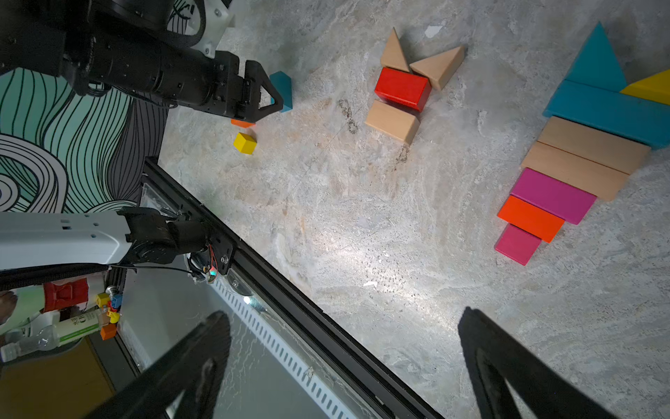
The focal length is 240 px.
**If the red block at (402, 87) had been mistakenly moved to exactly where the teal triangle is, which way would it need to go back in the image, right or left?**
Left.

**After rotating the image 180 degrees, does the tan block at (393, 122) appear to the left of the teal triangle?**
No.

**Would a sideways shift to the camera's right take the gripper toward or away from the tan block at (393, 122)?**
Toward.

